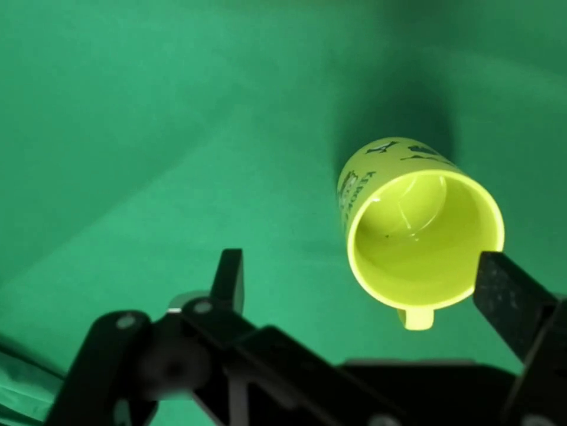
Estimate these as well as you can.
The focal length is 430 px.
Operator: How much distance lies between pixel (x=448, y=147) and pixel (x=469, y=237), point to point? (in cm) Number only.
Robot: 7.8
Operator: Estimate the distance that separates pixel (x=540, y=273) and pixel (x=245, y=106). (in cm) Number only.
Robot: 26.5
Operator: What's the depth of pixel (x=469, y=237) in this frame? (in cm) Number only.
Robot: 26.9
